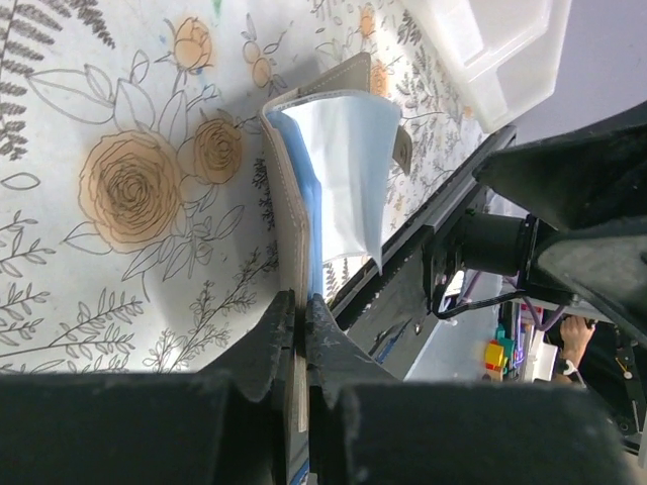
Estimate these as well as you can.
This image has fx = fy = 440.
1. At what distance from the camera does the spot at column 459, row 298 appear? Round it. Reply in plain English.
It's roughly 54 centimeters from the lens.
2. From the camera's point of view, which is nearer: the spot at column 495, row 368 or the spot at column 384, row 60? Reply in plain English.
Looks like the spot at column 384, row 60.
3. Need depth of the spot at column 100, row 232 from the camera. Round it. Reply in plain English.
Roughly 14 centimeters from the viewpoint.
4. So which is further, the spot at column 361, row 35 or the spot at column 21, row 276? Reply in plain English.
It's the spot at column 361, row 35.
